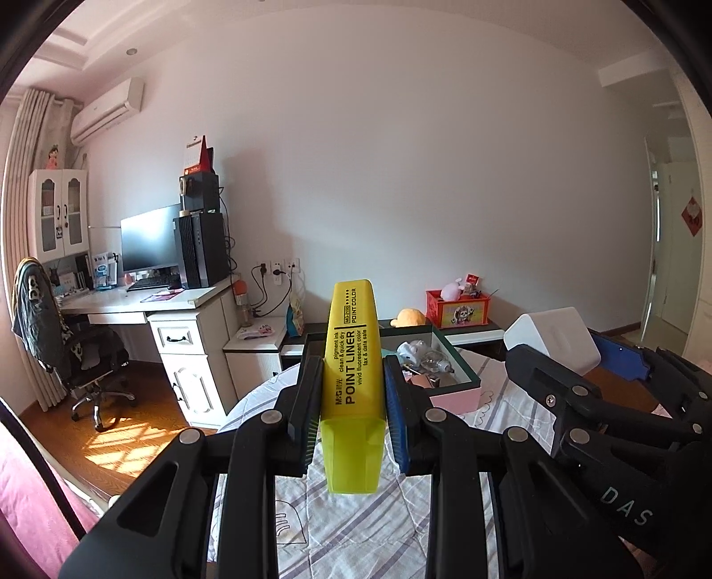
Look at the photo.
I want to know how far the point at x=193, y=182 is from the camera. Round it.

110 centimeters

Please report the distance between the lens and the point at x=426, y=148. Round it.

135 centimeters

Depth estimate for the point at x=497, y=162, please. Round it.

137 centimeters

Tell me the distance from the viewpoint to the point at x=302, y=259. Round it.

149 centimeters

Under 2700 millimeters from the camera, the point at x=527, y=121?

yes

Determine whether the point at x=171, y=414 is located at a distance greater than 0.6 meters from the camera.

yes

